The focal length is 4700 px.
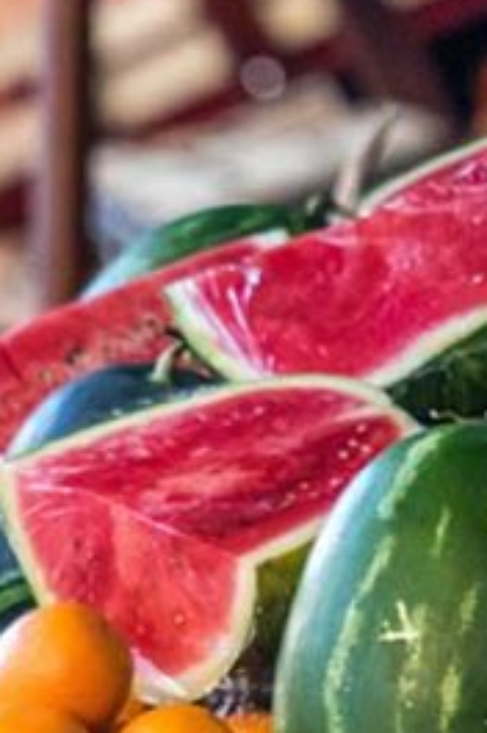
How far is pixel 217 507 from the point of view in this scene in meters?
4.28

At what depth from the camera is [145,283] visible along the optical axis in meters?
5.24

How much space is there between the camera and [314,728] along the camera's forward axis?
378cm

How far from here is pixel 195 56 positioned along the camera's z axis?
1253 cm

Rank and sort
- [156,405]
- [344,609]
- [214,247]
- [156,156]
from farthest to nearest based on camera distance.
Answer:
[156,156], [214,247], [156,405], [344,609]

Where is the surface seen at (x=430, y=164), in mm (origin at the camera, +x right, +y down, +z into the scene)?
(199, -215, 5014)

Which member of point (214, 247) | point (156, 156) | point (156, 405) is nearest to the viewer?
point (156, 405)

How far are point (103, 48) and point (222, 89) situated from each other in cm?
50

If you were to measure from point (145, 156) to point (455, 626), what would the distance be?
319 inches

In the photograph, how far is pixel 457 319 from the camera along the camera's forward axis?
444 centimetres

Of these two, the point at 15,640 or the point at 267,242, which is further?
the point at 267,242

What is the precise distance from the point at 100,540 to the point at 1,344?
108 cm

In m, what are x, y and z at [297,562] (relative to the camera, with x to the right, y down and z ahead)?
(0.05, 0.17, 4.18)

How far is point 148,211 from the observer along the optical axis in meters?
10.7

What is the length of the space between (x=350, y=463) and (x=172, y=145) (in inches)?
310

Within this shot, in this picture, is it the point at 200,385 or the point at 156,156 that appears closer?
the point at 200,385

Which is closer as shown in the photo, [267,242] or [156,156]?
[267,242]

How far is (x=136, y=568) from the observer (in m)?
4.36

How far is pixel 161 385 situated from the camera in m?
4.67

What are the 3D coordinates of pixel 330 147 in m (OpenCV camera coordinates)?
(0.21, -0.53, 11.39)

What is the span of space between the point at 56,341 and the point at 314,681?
1.59m

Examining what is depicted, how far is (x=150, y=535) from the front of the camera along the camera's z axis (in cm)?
434

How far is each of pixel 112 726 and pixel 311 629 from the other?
0.21m
